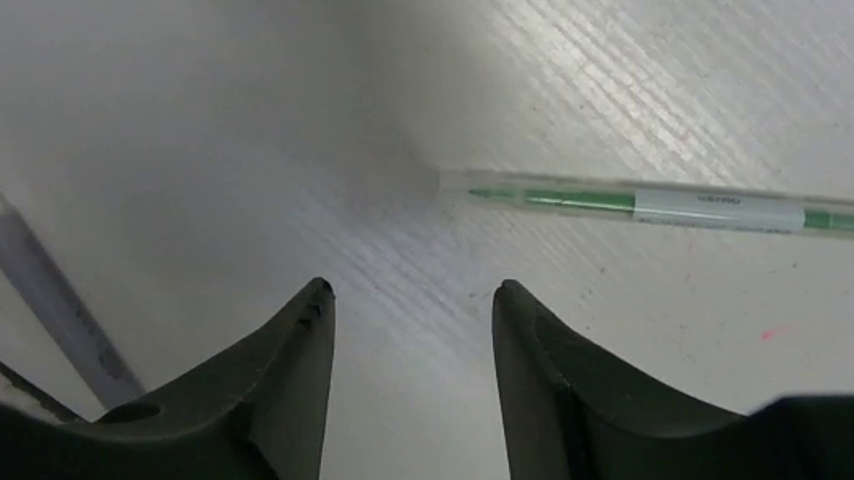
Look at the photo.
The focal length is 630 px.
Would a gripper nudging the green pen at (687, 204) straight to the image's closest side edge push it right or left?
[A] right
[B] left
[A]
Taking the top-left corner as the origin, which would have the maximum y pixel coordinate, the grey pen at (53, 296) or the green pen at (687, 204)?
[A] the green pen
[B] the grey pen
[B]
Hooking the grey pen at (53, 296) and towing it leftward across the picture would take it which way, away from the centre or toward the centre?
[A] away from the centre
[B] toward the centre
[A]
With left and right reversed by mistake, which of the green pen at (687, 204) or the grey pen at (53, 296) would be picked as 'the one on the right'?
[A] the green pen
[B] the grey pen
[B]
